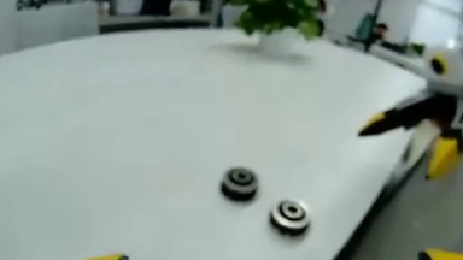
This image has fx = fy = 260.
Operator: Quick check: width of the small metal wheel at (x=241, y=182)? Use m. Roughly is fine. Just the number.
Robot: 0.04
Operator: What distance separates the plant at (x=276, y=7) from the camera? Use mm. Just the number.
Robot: 832
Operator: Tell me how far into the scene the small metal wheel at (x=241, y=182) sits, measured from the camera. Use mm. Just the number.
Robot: 282
